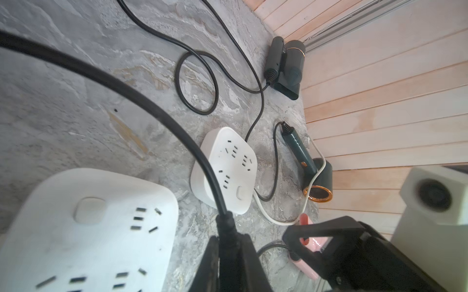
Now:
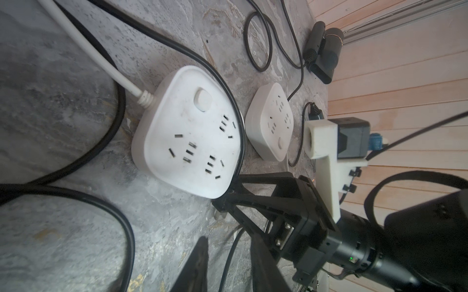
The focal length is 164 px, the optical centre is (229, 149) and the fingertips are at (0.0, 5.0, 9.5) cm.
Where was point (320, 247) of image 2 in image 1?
out of view
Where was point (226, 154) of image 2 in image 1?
[149, 255]
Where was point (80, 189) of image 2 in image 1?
out of view
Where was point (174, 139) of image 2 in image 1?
[37, 291]
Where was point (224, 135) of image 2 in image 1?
[141, 233]
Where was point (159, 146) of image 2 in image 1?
out of view
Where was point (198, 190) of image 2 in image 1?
out of view
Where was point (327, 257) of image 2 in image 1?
out of view
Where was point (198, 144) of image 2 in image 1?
[89, 273]
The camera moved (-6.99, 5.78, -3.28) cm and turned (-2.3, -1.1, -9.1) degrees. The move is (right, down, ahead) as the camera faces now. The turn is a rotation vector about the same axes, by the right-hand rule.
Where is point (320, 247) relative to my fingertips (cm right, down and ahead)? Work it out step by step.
Same point in image 1: out of view, so can't triangulate
Depth by eye ≈ 13.6 cm
Right of the camera ≈ 7.6 cm
Down from the camera ≈ 7.6 cm
From the fingertips = (right, down, depth) - fingertips = (7.6, 7.6, 13.6) - (0.0, 5.0, 9.5) = (7.6, 2.6, 4.1) cm
Would closing now pinch that exact spot? no
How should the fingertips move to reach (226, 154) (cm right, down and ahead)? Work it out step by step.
Same point in image 1: (149, 255)
Lens distortion: small
Corrected for the turn = (149, 255) rotated by (2.3, 1.1, 9.1) degrees = (140, 232)
Disparity in x = 140 - 226 = -86 px
Pixels from centre = 140 - 229 = -89 px
Depth = (focal length * move right - pixels from centre * move ahead) / disparity = (164 * (-6.99) - (-89) * (-3.28)) / (-86) = (-1146.36 - 291.92) / (-86) = -1438.28 / (-86) = 16.7 cm
Right of the camera = (x - centre x) * depth / focal length = (226 - 229) * 16.7 / 164 = -0.3 cm
Down from the camera = (y - centre y) * depth / focal length = (154 - 149) * 16.7 / 164 = 0.5 cm
From the fingertips = (right, down, depth) - fingertips = (-0.3, 0.5, 16.7) - (0.0, 5.0, 9.5) = (-0.3, -4.5, 7.2) cm
Would closing now pinch that exact spot? no
